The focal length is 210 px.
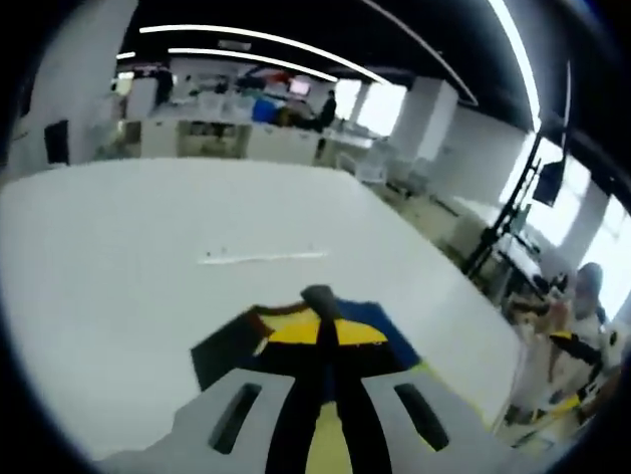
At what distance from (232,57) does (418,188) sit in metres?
6.138

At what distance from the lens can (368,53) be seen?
3380mm

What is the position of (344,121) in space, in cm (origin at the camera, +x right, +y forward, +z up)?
(46.5, 312.6, 190.7)

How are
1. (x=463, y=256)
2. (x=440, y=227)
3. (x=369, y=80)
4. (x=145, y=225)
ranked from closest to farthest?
(x=145, y=225) → (x=463, y=256) → (x=440, y=227) → (x=369, y=80)

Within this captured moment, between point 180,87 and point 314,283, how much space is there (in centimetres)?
644.0

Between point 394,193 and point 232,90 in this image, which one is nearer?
point 394,193

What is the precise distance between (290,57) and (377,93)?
2.817 m

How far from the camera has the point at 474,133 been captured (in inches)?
126.13

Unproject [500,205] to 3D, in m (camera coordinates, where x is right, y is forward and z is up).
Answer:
(3.674, 3.034, 0.601)

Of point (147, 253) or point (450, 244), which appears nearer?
point (147, 253)

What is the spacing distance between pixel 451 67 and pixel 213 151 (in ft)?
14.178

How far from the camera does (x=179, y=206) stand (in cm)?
47.0

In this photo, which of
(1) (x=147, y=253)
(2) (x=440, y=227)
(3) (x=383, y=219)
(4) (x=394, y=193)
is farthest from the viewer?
(4) (x=394, y=193)

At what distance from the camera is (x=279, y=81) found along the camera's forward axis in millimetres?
5174

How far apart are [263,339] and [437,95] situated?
439.2cm

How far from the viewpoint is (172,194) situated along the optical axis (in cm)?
50.2

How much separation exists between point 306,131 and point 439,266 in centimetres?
207.9

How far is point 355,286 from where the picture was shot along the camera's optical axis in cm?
43.1

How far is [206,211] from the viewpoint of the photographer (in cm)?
49.0

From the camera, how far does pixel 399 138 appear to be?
3.753 meters

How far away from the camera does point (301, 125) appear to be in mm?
2218

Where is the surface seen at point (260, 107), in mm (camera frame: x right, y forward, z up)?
(-610, 1940, 1376)

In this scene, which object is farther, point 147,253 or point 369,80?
point 369,80
